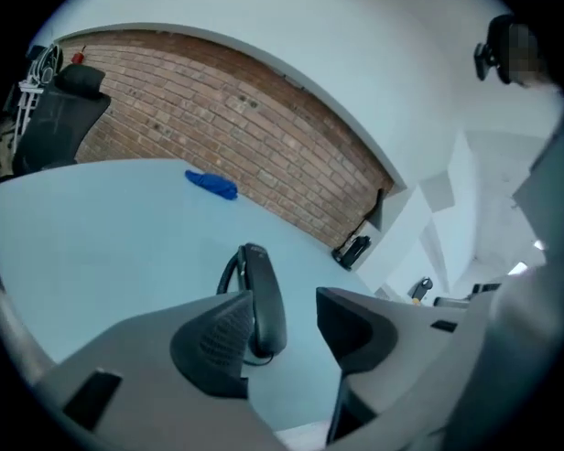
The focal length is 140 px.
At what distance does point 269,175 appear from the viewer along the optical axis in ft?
2.39

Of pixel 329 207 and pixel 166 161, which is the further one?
pixel 329 207

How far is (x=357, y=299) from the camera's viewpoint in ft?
0.21

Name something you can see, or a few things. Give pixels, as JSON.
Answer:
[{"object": "handset", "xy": [261, 299]}]

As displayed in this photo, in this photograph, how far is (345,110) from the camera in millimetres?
519

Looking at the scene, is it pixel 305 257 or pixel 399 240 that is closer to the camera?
pixel 305 257

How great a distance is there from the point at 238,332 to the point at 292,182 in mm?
763

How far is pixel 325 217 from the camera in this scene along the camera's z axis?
0.88 m

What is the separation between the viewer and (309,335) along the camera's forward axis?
218 millimetres

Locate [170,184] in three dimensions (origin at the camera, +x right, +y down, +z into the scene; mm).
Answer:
(-349, -126, 356)

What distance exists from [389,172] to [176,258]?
1131mm

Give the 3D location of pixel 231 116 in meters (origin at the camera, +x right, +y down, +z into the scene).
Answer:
(-0.267, -0.563, 0.578)

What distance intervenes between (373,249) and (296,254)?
0.64 m

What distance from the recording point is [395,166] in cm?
65.8

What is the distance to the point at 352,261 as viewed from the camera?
2.310 ft

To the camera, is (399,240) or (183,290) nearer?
(183,290)

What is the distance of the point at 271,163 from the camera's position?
0.71 metres

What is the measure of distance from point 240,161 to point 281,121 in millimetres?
309
